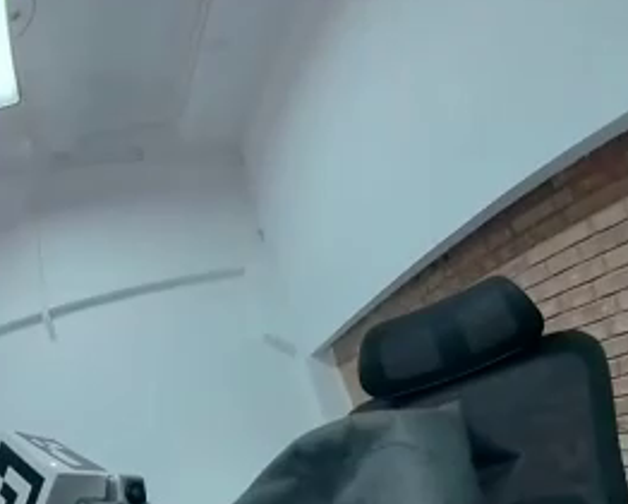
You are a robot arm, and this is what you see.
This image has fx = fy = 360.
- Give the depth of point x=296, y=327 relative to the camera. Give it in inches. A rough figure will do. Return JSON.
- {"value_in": 94}
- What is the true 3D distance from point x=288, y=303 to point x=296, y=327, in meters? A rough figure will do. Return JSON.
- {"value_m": 0.16}
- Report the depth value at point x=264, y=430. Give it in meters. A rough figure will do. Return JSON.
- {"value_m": 2.01}
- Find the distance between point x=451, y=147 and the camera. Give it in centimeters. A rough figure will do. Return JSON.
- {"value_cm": 114}
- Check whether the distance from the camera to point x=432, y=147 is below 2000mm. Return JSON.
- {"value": true}
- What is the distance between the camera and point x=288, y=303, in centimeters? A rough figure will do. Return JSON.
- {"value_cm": 244}
